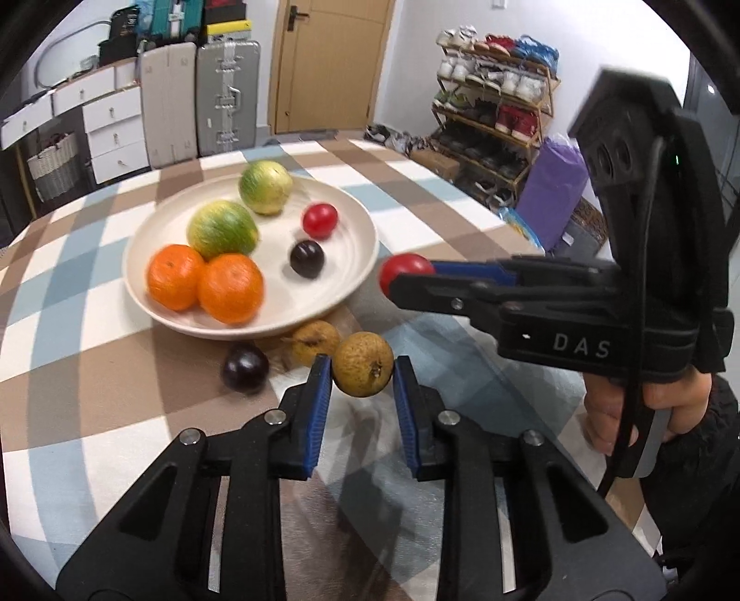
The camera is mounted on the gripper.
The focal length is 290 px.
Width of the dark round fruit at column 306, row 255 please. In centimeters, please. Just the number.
2.4

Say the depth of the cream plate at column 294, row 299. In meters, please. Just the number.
0.184

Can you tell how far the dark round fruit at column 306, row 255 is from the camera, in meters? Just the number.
0.187

